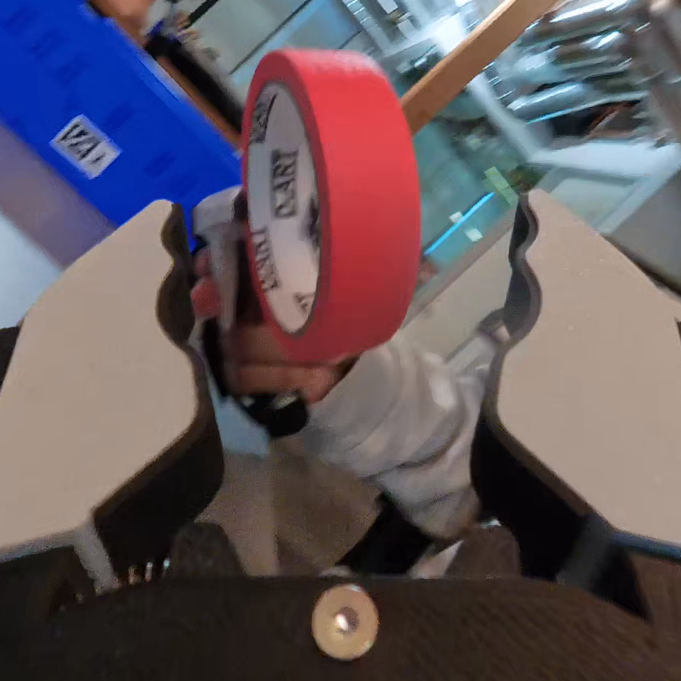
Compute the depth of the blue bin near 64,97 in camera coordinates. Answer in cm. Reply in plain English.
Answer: The depth of the blue bin near 64,97 is 39.7 centimeters.
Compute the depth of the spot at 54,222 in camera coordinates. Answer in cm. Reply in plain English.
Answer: The depth of the spot at 54,222 is 35.6 centimeters.
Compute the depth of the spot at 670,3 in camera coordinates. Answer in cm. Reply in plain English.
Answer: The depth of the spot at 670,3 is 218.9 centimeters.
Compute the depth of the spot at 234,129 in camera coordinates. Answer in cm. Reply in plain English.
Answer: The depth of the spot at 234,129 is 171.1 centimeters.
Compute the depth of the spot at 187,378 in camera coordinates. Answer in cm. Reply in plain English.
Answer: The depth of the spot at 187,378 is 8.1 centimeters.
